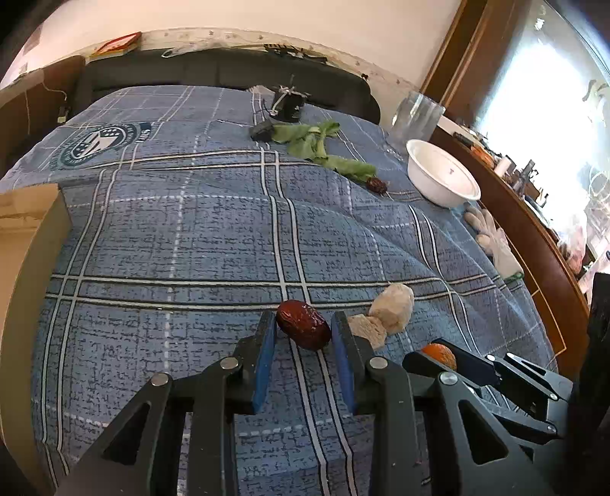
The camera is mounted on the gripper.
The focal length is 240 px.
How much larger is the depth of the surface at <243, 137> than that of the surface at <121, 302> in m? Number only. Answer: 0.17
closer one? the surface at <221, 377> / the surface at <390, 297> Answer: surface at <221, 377>
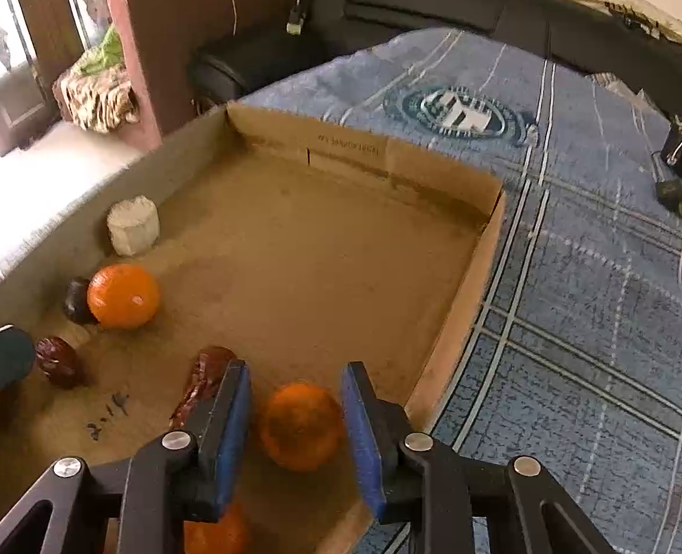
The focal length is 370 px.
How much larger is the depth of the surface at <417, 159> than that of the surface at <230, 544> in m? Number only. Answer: 0.11
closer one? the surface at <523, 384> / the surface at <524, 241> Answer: surface at <523, 384>
